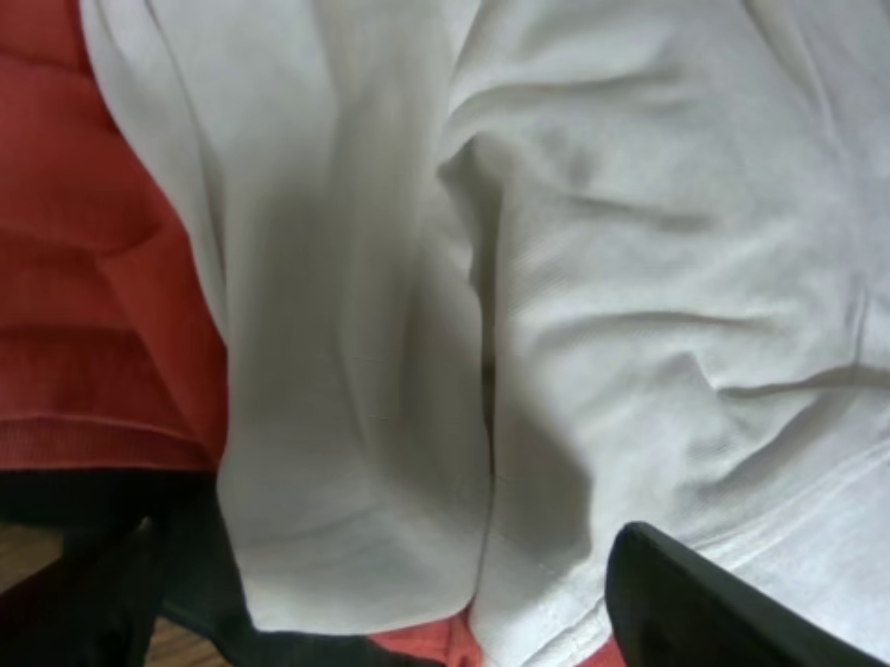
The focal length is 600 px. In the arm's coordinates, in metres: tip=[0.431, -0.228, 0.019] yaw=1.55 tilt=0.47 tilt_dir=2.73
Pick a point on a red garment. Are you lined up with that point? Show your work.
Red garment: pixel (8, 341)
Where the gripper would land: (382, 552)
Gap right in the picture: about -0.060 m
Gap up in the picture: about 0.033 m
Picture right, in the arm's axes = (cos(yaw), sin(yaw)) = (cos(1.55), sin(1.55)) = (0.021, 1.000)
Picture up, in the arm's axes = (-sin(yaw), cos(yaw)) = (-1.000, 0.021)
Move = gap right * picture right + gap up * picture up = -0.060 * (0.021, 1.000) + 0.033 * (-1.000, 0.021) = (-0.034, -0.059) m
Goal = tip + move = (0.431, -0.228) + (-0.034, -0.059) = (0.397, -0.287) m
Distance to move = sqrt((-0.034)^2 + (-0.059)^2) = 0.068 m
Lined up (within 0.02 m)? 0.068 >= 0.02, so no
